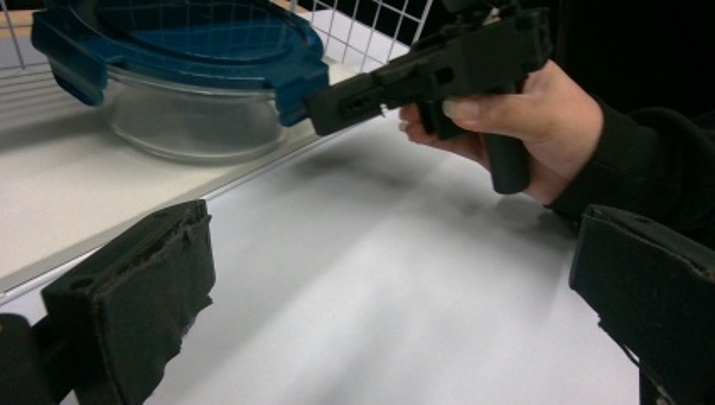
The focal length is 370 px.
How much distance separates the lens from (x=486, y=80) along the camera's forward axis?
18.6 cm

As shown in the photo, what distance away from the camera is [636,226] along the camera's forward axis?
0.074 meters

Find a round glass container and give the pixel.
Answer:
(189,127)

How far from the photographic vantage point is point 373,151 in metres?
0.325

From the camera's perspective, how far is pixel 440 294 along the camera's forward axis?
229 mm

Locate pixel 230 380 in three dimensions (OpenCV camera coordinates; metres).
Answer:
(-0.056, 0.078, 0.160)

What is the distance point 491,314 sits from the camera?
22.9 centimetres

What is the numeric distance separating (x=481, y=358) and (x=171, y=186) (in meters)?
0.202

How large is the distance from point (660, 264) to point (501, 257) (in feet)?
0.695

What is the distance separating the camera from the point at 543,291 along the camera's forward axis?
257 millimetres

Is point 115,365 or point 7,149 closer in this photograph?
point 115,365

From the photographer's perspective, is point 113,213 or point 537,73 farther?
point 537,73

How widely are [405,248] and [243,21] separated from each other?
0.192 m

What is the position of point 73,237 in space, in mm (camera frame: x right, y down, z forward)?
(-135, 16, 172)

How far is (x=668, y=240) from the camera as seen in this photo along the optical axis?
0.069 meters

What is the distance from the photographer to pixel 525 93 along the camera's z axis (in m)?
0.215

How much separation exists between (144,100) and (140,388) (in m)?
0.202

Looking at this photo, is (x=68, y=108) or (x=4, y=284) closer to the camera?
(x=4, y=284)
